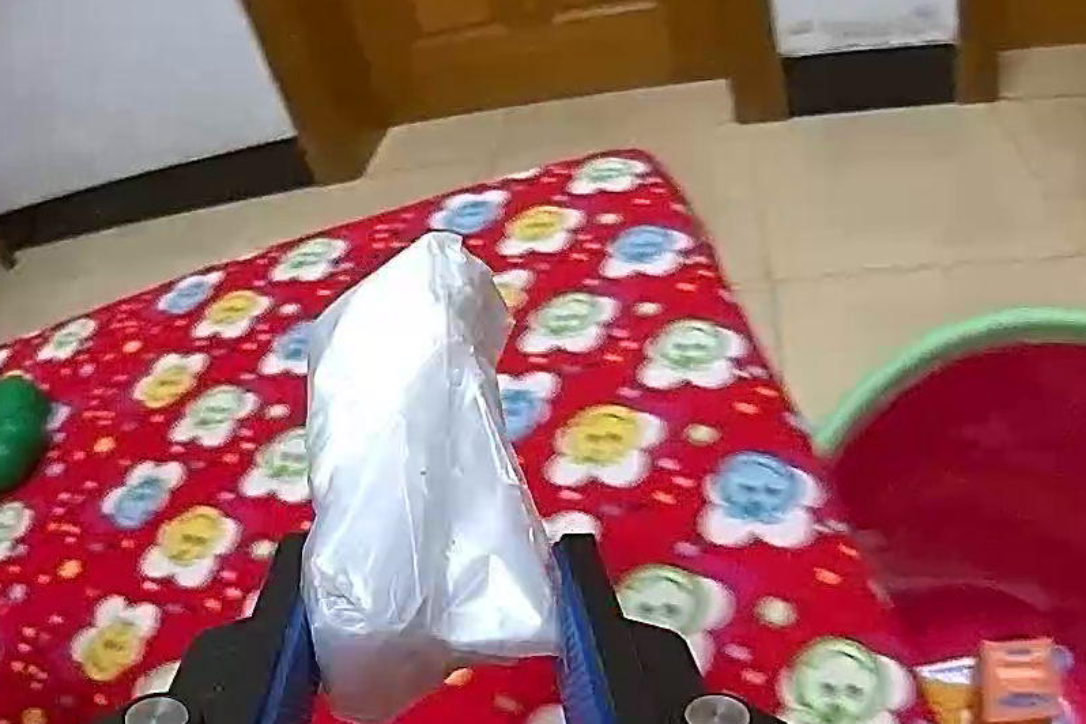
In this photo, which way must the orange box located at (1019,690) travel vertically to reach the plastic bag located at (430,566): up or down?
Up
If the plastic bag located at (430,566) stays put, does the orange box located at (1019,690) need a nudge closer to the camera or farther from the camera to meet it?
Closer
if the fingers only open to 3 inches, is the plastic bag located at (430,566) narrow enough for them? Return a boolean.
True
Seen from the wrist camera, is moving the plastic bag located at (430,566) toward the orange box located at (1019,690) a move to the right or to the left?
Right
